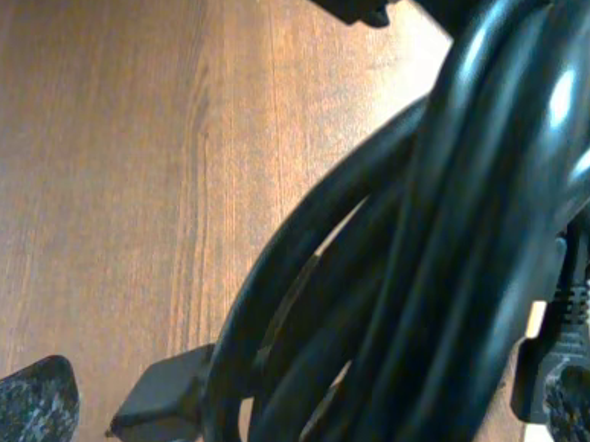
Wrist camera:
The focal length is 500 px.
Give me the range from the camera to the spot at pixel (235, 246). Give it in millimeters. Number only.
451
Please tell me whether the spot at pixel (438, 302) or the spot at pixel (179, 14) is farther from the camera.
spot at pixel (179, 14)
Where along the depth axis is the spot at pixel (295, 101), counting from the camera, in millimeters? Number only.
512
